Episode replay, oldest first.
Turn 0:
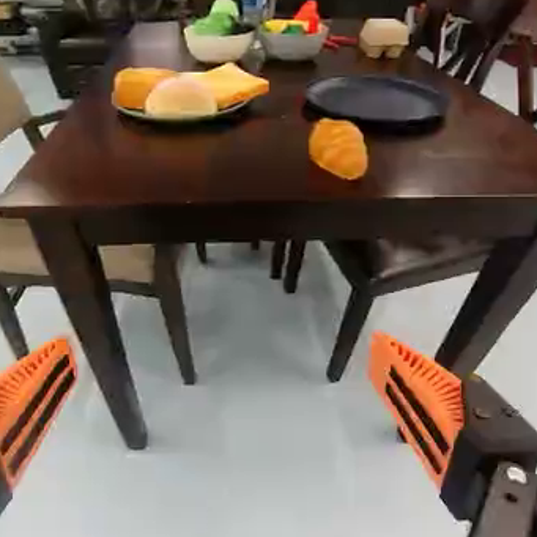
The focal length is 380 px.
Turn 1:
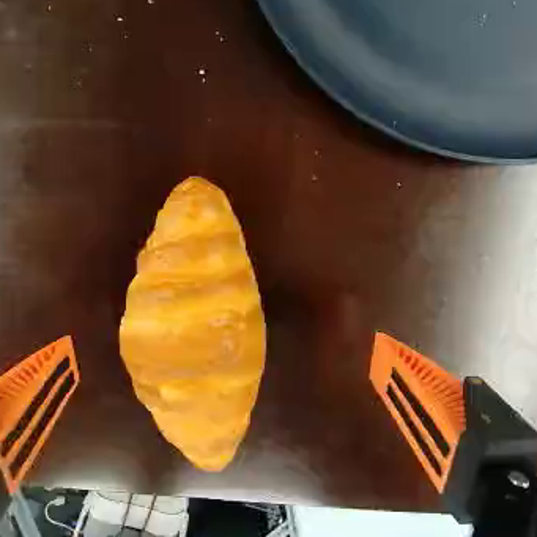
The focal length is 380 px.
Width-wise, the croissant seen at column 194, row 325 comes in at 64 mm.
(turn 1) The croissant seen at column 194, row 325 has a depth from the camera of 154 mm.
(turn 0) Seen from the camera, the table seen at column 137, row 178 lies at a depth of 471 mm.
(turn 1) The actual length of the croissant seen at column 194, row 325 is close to 136 mm.
